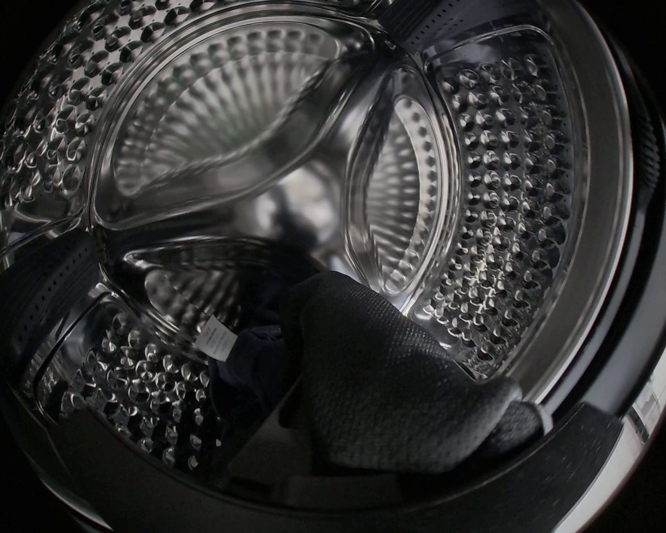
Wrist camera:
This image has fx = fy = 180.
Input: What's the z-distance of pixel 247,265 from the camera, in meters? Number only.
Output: 0.178
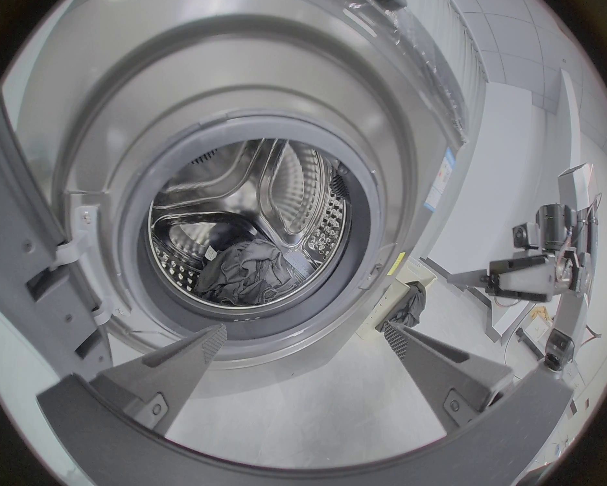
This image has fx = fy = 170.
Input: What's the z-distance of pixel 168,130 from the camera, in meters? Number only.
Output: 0.079
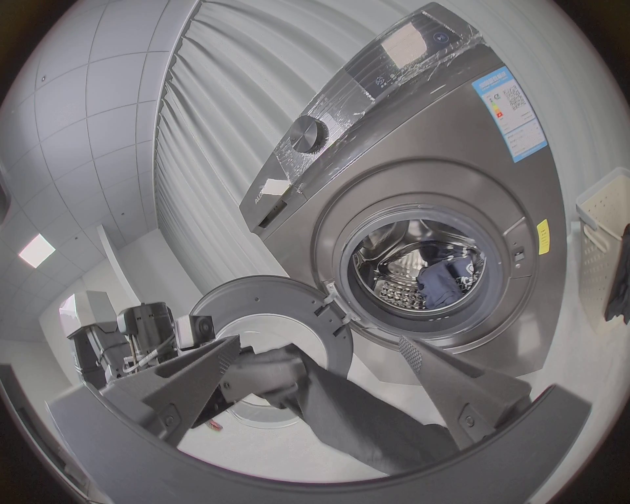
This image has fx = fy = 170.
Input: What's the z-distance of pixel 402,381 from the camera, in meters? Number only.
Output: 0.488
